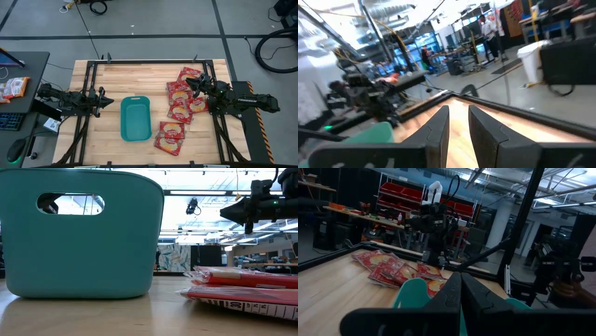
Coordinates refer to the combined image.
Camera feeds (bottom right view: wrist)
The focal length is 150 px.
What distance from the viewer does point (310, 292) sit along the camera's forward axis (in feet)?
1.179

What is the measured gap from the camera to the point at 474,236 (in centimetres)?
366.2

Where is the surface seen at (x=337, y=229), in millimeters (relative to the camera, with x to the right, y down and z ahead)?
(-2005, -425, 2704)

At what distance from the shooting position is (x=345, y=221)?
2.908 m

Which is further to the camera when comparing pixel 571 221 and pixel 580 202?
pixel 571 221

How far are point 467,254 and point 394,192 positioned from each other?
2.440m

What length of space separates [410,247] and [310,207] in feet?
7.887

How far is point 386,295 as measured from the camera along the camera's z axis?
43.2 centimetres

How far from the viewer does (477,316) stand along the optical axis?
0.064 m

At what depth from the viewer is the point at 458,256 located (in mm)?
3417

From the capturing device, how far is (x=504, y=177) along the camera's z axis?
409.4 centimetres

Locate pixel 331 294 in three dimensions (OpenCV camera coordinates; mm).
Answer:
(-288, 103, 368)

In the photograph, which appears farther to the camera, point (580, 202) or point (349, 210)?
point (580, 202)

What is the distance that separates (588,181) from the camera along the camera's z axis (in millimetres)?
3693

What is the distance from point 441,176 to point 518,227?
4763 mm

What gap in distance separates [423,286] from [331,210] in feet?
11.713

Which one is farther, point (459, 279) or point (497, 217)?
point (497, 217)
